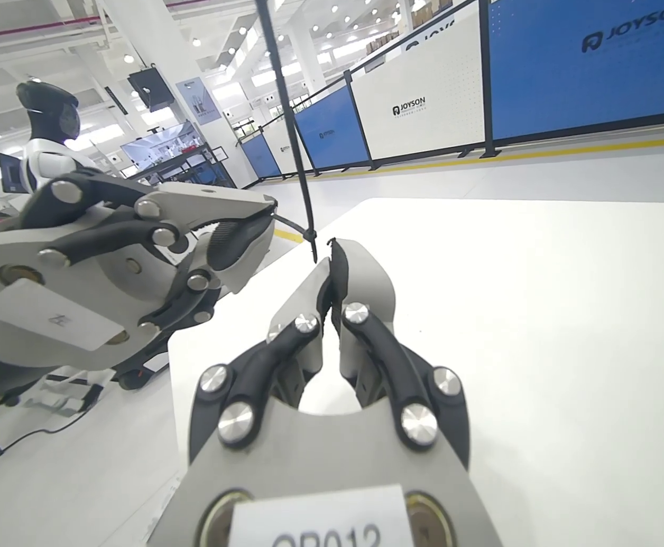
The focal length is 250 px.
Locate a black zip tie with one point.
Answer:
(289,126)

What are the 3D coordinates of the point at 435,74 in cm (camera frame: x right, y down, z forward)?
(89.9, -172.0, 194.8)

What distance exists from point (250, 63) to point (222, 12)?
0.822 meters

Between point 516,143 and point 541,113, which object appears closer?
point 541,113

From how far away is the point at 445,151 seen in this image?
91.50 inches

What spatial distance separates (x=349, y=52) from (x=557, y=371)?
263.43 inches

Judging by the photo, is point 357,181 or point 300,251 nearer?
point 300,251

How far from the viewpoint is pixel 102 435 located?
1.423 meters

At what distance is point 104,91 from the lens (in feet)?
13.137

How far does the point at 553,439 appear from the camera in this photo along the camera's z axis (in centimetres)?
16.7

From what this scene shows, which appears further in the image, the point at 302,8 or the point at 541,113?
the point at 302,8

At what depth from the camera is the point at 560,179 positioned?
1.386 meters

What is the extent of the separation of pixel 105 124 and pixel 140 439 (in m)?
5.431

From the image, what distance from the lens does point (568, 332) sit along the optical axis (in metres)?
0.212

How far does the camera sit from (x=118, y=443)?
1.327 m

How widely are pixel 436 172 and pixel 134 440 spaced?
9.245 feet

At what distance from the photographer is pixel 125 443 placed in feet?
4.286

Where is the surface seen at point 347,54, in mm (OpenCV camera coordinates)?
(358, -4700, 4850)
